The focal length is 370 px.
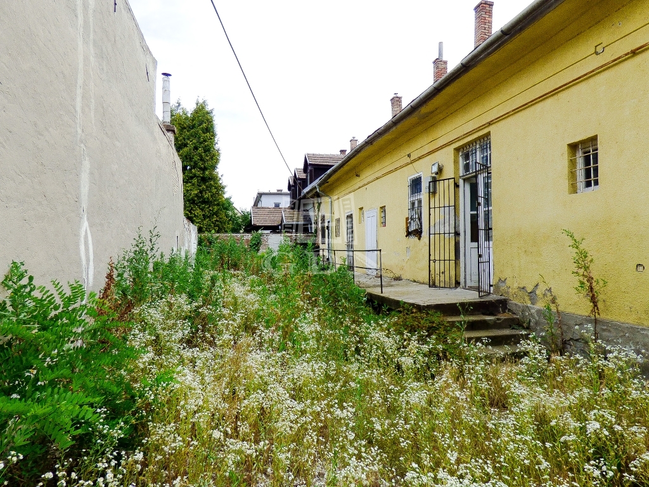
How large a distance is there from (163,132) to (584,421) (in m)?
8.57

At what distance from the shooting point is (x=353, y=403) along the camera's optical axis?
3227mm

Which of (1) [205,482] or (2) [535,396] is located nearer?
(1) [205,482]

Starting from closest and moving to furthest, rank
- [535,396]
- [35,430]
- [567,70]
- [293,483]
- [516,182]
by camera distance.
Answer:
[35,430]
[293,483]
[535,396]
[567,70]
[516,182]

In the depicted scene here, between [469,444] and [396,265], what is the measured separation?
6916 mm

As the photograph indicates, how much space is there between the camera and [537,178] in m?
5.10

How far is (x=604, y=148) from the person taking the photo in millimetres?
4176

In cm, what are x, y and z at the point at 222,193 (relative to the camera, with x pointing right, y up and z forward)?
(-729, 359, 2661)

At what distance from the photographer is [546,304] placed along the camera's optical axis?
4672mm

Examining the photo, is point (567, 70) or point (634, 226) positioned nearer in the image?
point (634, 226)

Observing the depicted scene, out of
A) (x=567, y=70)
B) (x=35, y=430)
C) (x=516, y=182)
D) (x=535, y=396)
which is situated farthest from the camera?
(x=516, y=182)

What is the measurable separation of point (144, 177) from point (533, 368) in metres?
6.36

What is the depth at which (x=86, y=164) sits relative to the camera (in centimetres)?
385

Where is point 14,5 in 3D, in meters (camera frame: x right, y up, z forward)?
(-2.20, 1.69, 2.66)

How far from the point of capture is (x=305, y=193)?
18203mm

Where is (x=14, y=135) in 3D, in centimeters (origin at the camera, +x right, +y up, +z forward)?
(-218, 76, 262)

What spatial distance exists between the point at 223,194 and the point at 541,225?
24.2 m

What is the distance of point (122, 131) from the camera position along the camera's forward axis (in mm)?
5176

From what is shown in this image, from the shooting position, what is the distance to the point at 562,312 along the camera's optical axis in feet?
15.3

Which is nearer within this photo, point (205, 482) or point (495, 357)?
point (205, 482)

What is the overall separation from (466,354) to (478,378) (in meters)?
0.54

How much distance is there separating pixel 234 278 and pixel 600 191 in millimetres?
6883

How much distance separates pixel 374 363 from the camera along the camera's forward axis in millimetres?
3955
